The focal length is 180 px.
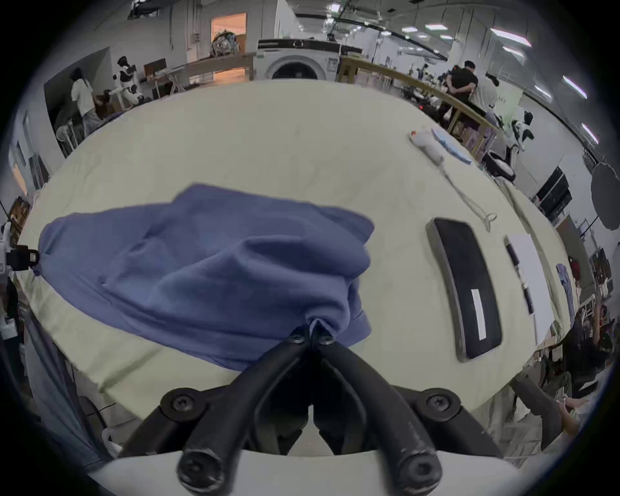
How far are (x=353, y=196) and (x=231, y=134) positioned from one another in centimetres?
24.6

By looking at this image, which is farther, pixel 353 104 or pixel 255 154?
pixel 353 104

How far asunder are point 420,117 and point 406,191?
0.670m

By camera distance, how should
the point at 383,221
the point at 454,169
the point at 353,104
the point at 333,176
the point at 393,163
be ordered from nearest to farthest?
the point at 383,221, the point at 333,176, the point at 393,163, the point at 454,169, the point at 353,104

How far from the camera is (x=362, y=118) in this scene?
0.369 m

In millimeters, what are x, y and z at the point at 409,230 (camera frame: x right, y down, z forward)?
(113, -19, 187)

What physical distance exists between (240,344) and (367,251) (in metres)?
0.132

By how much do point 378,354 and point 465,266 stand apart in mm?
139

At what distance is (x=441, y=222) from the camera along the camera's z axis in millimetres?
182

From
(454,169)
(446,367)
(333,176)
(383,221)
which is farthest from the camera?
(454,169)

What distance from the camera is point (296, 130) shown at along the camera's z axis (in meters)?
0.286

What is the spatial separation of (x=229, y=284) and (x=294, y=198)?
0.112 meters

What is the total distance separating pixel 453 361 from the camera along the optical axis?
0.115 meters

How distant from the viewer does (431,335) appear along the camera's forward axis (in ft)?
0.423

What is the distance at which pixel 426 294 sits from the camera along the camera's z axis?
149 mm

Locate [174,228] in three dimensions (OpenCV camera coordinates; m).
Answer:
(-0.127, -0.018, 0.141)

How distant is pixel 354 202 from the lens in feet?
0.654

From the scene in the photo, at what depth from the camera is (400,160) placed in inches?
10.62

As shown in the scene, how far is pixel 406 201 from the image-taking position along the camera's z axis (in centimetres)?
21.2

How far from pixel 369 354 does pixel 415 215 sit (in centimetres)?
16.8

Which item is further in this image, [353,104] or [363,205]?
[353,104]

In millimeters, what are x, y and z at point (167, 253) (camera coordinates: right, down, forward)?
(-126, 5, 130)

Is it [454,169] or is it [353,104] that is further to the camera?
[353,104]
